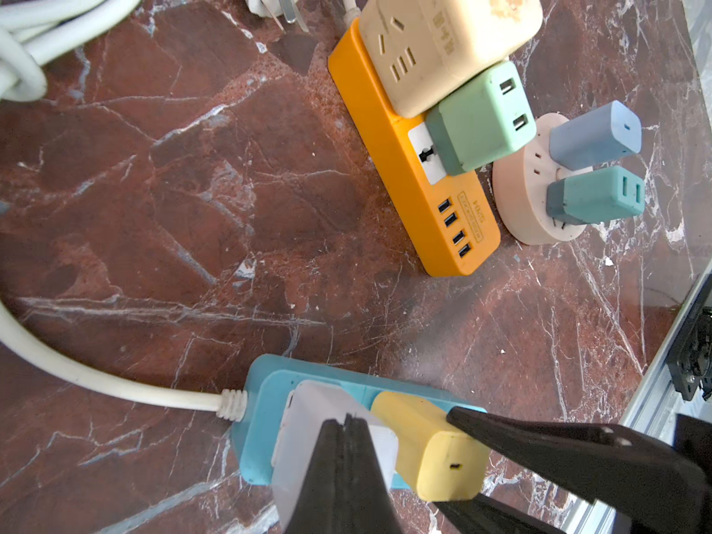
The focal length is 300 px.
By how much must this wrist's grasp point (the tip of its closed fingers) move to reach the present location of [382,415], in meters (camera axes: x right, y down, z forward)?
(0.017, 0.020, 0.056)

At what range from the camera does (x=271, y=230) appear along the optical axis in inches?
6.72

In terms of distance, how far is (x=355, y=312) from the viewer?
0.195 meters

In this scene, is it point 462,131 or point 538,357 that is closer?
point 462,131

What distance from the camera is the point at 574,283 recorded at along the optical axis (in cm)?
31.4

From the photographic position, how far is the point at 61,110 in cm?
12.8

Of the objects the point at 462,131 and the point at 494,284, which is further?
the point at 494,284

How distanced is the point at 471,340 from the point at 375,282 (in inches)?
3.92

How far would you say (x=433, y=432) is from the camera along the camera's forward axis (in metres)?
0.127

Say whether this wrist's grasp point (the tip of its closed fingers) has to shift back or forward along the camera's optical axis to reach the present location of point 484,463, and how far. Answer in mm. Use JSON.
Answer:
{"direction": "forward", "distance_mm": 46}

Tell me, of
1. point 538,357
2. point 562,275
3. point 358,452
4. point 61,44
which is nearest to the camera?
point 358,452

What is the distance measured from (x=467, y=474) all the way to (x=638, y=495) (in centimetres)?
5.8

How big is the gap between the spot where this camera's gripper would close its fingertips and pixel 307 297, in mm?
94

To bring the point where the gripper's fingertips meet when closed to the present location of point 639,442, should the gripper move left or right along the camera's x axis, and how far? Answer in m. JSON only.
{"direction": "right", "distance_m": 0.109}

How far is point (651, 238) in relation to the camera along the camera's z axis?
0.401 metres

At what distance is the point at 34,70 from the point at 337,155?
0.447ft

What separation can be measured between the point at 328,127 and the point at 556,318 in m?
0.270

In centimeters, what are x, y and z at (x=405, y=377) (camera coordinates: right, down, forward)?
(3.4, 7.2, 21.2)

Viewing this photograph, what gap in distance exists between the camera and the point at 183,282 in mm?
149

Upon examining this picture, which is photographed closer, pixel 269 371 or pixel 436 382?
pixel 269 371

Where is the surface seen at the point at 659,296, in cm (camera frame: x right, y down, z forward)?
(39.4, 3.5, 40.5)

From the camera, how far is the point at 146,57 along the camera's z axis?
144 mm

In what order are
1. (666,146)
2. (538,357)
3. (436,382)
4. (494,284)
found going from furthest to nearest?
(666,146) > (538,357) > (494,284) > (436,382)

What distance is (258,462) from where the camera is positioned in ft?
0.441

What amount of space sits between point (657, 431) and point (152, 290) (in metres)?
0.560

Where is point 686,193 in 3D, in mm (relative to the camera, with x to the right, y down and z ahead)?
(487, -102, 460)

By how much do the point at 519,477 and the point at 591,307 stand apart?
18.1 cm
